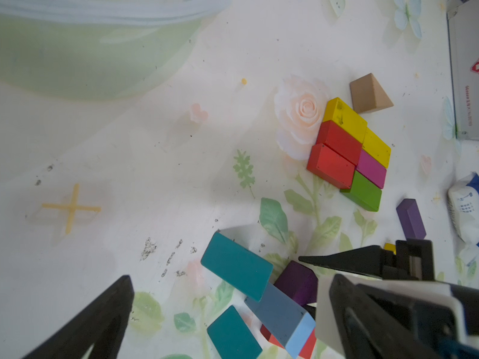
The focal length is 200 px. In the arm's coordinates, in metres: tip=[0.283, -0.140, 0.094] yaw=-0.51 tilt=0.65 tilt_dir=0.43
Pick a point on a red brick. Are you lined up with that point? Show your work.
Red brick: at (329, 165)
Going straight down, the gripper lands at: (193, 240)
Error right in the picture ≈ 0.155 m
Error up in the picture ≈ 0.065 m
Picture right, in the arm's axes = (cos(yaw), sin(yaw)) = (cos(-0.51), sin(-0.51)) = (0.873, -0.488)
Picture up, in the arm's axes = (-sin(yaw), cos(yaw)) = (0.488, 0.873)
Move = error right · picture right + error up · picture up = 0.155 · (0.873, -0.488) + 0.065 · (0.488, 0.873) = (0.167, -0.019) m
Goal = tip + move = (0.283, -0.140) + (0.167, -0.019) = (0.450, -0.159) m
Distance to move = √(0.167² + (-0.019)²) = 0.168 m
Lined up (within 0.02 m)? 0.168 ≥ 0.02, so no
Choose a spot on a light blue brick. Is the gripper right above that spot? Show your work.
Light blue brick: at (285, 318)
Going straight down, the gripper lands at: (193, 240)
Error right in the picture ≈ 0.062 m
Error up in the picture ≈ -0.053 m
Picture right, in the arm's axes = (cos(yaw), sin(yaw)) = (cos(-0.51), sin(-0.51)) = (0.873, -0.488)
Picture up, in the arm's axes = (-sin(yaw), cos(yaw)) = (0.488, 0.873)
Move = error right · picture right + error up · picture up = 0.062 · (0.873, -0.488) + (-0.053) · (0.488, 0.873) = (0.028, -0.077) m
Goal = tip + move = (0.283, -0.140) + (0.028, -0.077) = (0.311, -0.217) m
Distance to move = √(0.028² + (-0.077)²) = 0.082 m
Lined up (within 0.02 m)? 0.082 ≥ 0.02, so no
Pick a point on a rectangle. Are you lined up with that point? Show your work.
Rectangle: at (227, 258)
Going straight down, the gripper lands at: (193, 240)
Error right in the picture ≈ 0.026 m
Error up in the picture ≈ -0.013 m
Picture right, in the arm's axes = (cos(yaw), sin(yaw)) = (cos(-0.51), sin(-0.51)) = (0.873, -0.488)
Picture up, in the arm's axes = (-sin(yaw), cos(yaw)) = (0.488, 0.873)
Move = error right · picture right + error up · picture up = 0.026 · (0.873, -0.488) + (-0.013) · (0.488, 0.873) = (0.016, -0.024) m
Goal = tip + move = (0.283, -0.140) + (0.016, -0.024) = (0.299, -0.164) m
Distance to move = √(0.016² + (-0.024)²) = 0.029 m
Lined up (within 0.02 m)? 0.029 ≥ 0.02, so no
